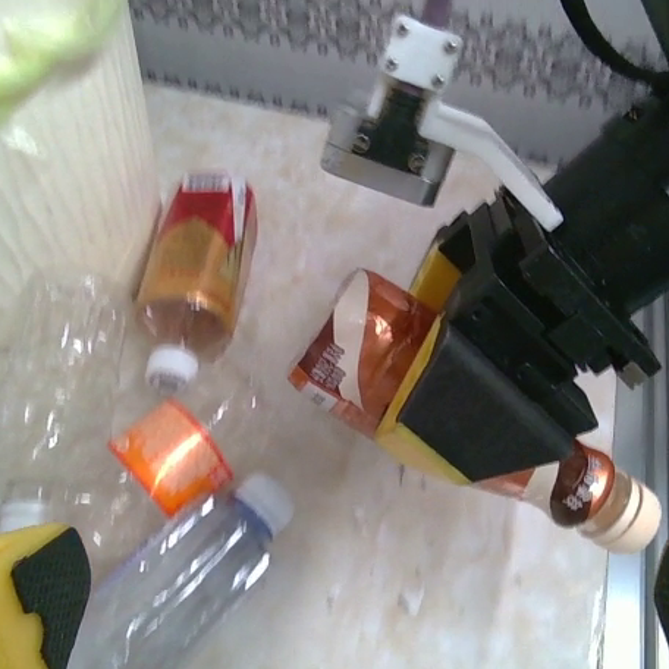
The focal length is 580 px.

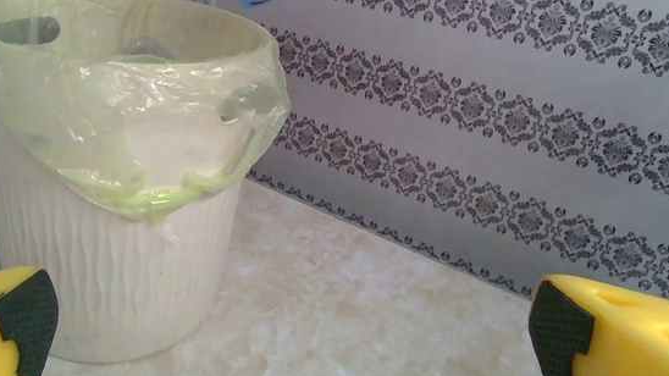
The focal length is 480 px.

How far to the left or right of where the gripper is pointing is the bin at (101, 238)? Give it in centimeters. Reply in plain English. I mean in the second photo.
The sideways correction needed to align the end effector with the bin at (101, 238) is 15cm left.
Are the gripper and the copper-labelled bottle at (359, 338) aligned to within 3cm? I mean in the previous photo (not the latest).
Yes
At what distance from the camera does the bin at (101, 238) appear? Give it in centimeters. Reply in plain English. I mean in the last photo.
The estimated depth of the bin at (101, 238) from the camera is 37cm.
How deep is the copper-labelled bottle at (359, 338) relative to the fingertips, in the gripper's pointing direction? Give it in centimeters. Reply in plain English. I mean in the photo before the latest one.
Only counting the approach direction, the copper-labelled bottle at (359, 338) is forward of the fingertip plane by 12cm.
